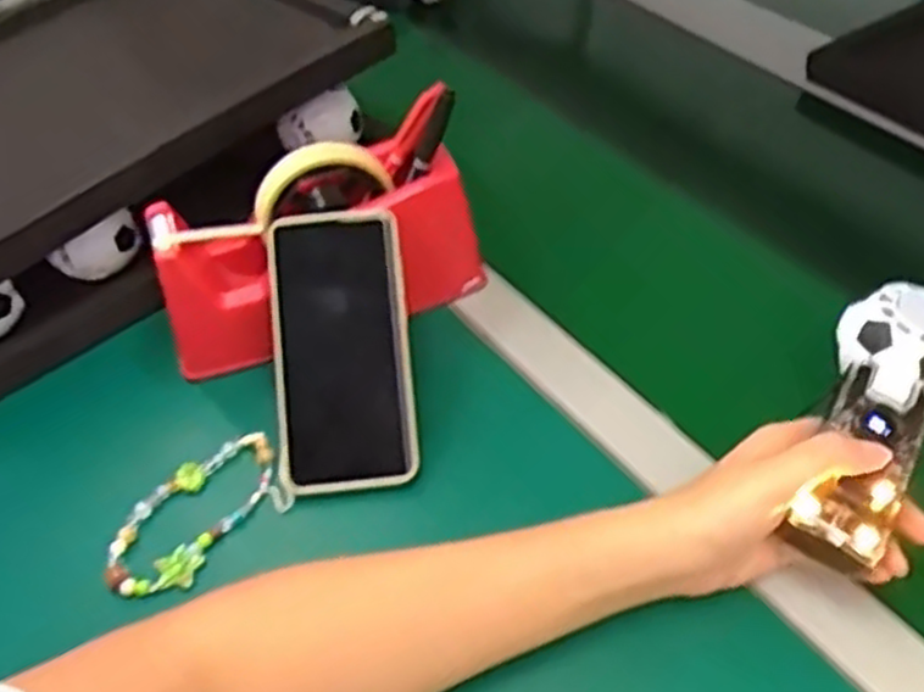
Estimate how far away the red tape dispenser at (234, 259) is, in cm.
56.2
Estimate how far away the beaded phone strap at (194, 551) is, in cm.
49.9
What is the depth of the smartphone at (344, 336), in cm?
52.4
